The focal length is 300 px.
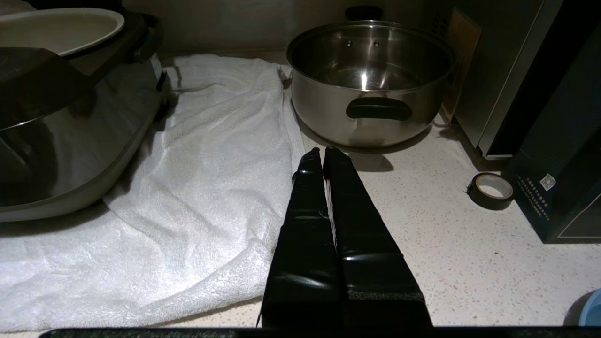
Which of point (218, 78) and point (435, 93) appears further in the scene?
point (218, 78)

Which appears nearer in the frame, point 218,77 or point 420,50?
point 420,50

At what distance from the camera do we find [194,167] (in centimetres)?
44.1

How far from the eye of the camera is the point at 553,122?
331 millimetres

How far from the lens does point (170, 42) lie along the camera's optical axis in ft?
2.14

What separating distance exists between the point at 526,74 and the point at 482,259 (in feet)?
0.68

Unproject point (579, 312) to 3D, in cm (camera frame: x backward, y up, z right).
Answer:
(-29.3, -14.1, 26.9)

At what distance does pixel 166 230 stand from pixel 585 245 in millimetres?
485

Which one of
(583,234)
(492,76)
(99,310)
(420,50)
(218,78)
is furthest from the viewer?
(218,78)

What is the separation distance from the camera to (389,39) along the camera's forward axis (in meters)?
0.54

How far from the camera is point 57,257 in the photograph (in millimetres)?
341

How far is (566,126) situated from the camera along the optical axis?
1.036 feet

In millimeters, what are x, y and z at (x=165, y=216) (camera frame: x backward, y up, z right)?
(-377, -60, -169)

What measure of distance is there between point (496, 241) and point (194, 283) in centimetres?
34.2

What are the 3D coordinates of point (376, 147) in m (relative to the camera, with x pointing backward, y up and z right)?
(-0.450, 0.030, 0.110)

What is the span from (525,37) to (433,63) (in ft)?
0.55

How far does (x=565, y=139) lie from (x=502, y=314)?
19.3 centimetres

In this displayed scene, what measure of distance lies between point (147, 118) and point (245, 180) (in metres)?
0.18

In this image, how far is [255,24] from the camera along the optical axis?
2.062ft

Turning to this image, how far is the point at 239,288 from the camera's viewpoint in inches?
11.59

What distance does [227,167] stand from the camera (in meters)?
0.44

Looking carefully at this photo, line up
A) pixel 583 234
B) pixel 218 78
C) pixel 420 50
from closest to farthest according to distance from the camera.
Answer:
pixel 583 234, pixel 420 50, pixel 218 78

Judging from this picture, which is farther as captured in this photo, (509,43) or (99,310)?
(509,43)
